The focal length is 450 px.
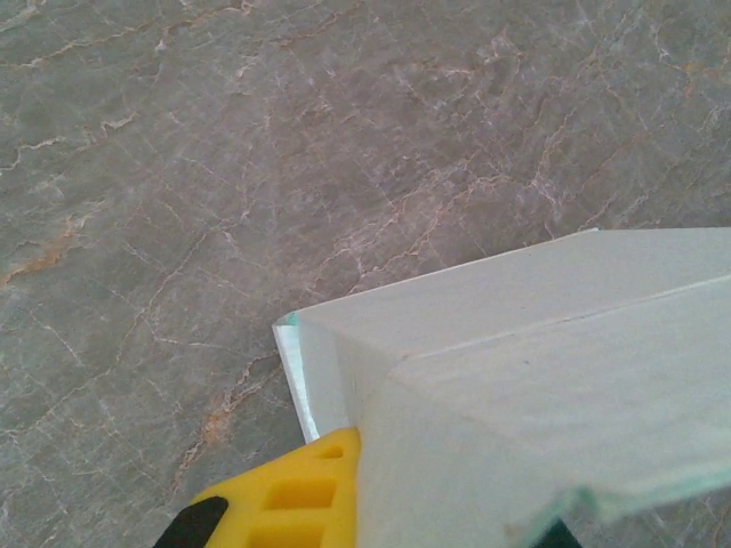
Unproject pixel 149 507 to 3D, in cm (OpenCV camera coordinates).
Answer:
(-8.6, 9.5, 18.3)

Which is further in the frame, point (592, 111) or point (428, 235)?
point (592, 111)

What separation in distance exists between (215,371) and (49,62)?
15.7 cm

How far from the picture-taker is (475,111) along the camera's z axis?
25.0 centimetres

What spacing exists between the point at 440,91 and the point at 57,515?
26.4 centimetres

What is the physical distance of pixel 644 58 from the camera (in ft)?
0.948

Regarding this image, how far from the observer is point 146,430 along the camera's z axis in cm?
18.7

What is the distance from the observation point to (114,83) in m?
0.204

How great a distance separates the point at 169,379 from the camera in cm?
19.2

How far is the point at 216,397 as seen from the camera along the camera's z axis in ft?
0.641

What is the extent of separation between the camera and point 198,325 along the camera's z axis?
0.198 m

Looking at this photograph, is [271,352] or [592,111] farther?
[592,111]

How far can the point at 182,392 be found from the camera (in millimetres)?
192

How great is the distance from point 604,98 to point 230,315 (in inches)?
10.08

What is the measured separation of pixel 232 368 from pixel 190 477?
4.8cm

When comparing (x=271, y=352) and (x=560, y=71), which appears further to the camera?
(x=560, y=71)

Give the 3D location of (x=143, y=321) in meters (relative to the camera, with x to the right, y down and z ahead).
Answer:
(-0.093, 0.020, 0.193)

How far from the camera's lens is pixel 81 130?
198mm

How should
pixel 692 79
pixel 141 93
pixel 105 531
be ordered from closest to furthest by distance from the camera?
pixel 105 531 < pixel 141 93 < pixel 692 79

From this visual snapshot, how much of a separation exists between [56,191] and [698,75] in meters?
0.386

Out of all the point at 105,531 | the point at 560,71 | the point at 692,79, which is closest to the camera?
the point at 105,531

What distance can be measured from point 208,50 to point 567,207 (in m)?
0.209

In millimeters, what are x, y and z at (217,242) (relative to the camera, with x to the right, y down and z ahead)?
(-65, -15, 205)
